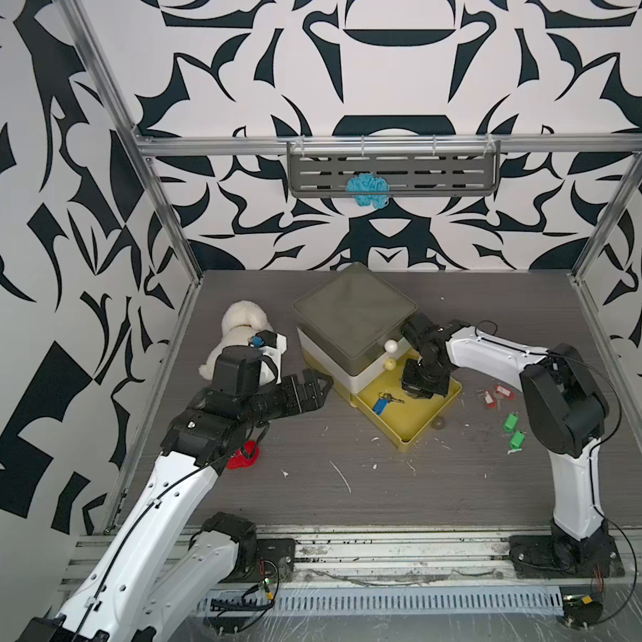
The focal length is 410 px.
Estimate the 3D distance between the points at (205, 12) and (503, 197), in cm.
78.1
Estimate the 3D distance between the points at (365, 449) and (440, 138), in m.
0.725
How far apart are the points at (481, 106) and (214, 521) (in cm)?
97.2
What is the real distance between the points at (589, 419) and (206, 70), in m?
0.947
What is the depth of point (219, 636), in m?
0.677
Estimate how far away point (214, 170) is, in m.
1.011
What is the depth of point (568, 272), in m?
1.267
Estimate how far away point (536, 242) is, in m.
1.189
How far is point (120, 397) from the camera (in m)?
0.906
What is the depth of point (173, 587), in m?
0.519
